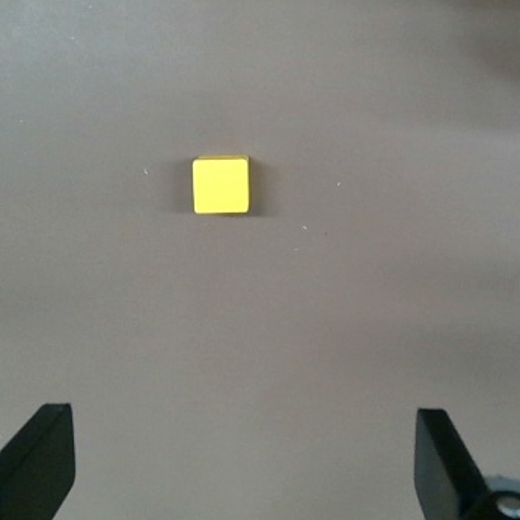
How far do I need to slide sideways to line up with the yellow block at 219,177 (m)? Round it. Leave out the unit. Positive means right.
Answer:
-0.05
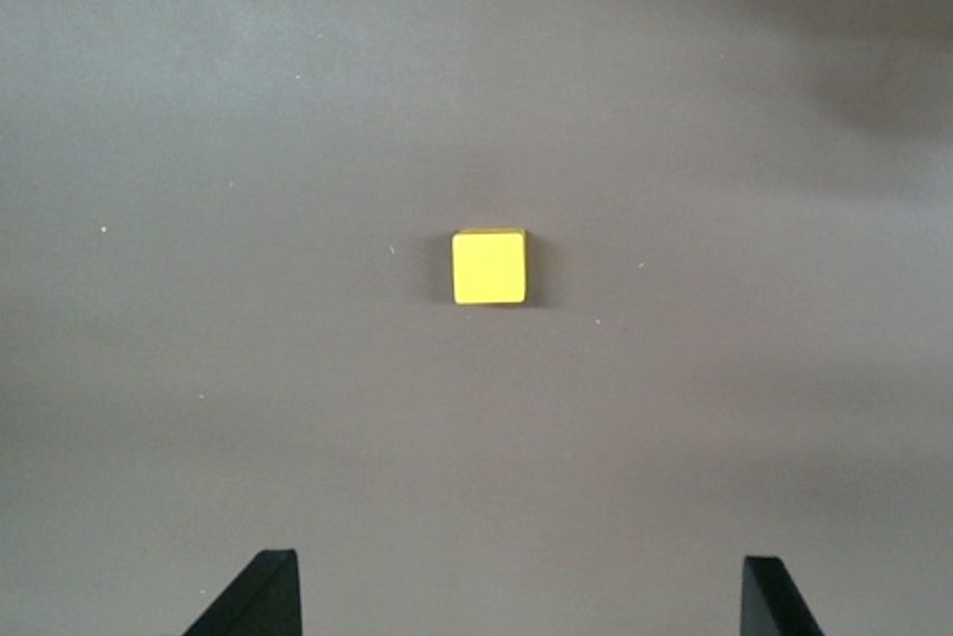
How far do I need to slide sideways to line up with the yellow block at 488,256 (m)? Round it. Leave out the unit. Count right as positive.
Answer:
-0.05
